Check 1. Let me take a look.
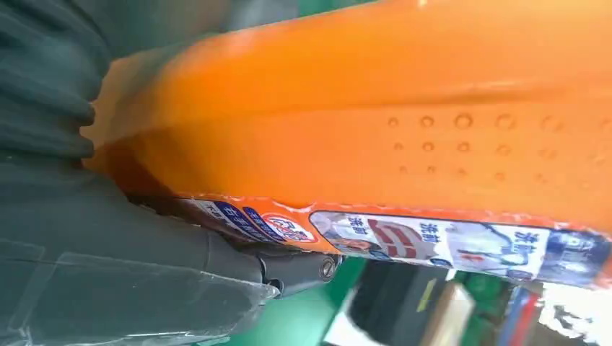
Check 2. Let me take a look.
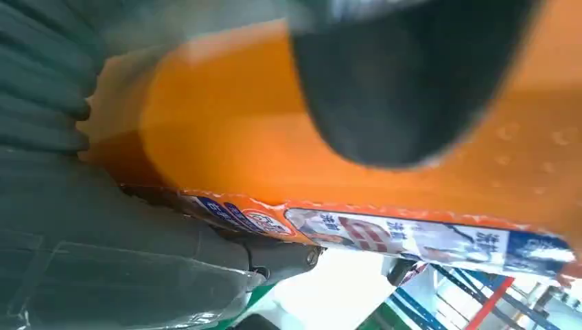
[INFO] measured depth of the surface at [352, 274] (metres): 0.884
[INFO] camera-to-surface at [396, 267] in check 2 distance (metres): 1.018
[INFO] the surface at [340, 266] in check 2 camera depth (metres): 0.821
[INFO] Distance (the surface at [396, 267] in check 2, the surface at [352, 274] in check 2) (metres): 0.226
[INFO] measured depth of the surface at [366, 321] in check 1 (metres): 0.630
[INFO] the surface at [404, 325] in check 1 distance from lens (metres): 0.623
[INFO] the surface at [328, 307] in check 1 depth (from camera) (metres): 0.584
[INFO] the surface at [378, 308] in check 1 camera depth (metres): 0.628
